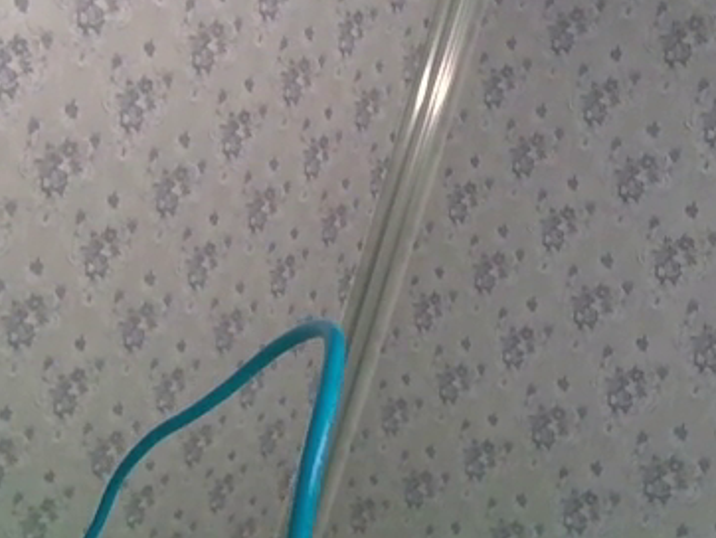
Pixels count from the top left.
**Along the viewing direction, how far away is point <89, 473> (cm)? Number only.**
71

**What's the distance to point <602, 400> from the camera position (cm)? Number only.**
78

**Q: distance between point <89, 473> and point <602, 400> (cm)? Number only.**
50

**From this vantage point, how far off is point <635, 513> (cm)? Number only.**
76

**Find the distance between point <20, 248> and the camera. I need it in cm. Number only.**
59

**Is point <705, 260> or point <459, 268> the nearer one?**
point <705, 260>

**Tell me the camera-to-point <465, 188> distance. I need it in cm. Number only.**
89

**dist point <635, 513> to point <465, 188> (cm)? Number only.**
38

